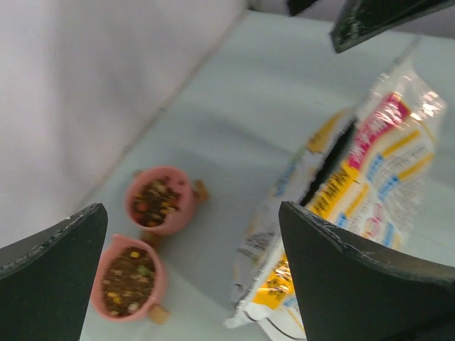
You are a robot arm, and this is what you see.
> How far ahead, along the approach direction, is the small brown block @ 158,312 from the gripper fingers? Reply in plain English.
The approach depth from the fingertips to the small brown block @ 158,312 is about 5.1 cm.
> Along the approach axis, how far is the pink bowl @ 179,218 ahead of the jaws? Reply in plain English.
Moving straight along its axis, the tool tip reaches the level of the pink bowl @ 179,218 after 19.6 cm.
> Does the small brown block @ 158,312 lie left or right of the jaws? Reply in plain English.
The side of the gripper that the small brown block @ 158,312 is on is the left.
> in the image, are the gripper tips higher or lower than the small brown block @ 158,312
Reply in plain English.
In the image, the gripper tips appear higher than the small brown block @ 158,312.
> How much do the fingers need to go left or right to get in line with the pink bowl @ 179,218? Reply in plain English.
In the left-right direction, the pink bowl @ 179,218 is displaced from the claw by 2.6 cm to the left.
